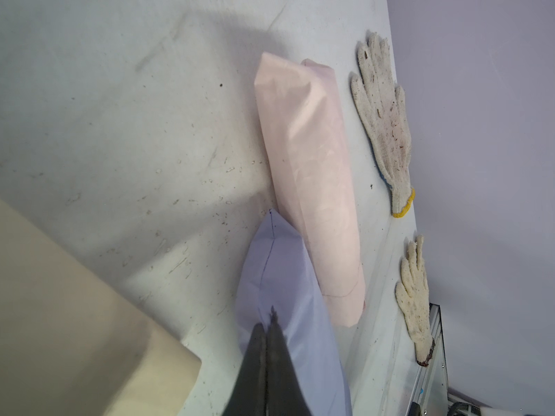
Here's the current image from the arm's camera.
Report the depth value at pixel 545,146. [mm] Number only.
342
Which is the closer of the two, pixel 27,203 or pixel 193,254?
pixel 27,203
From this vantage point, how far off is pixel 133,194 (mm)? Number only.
106
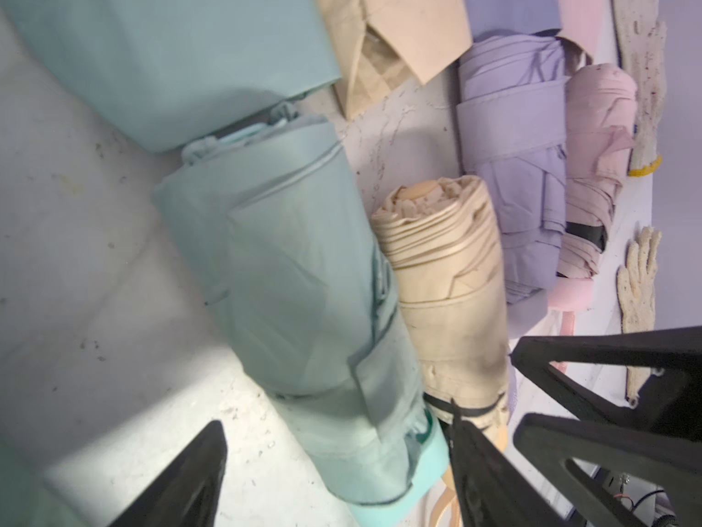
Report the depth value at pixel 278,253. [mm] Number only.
88
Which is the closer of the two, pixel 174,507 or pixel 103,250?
pixel 174,507
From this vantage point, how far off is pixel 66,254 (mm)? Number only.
88
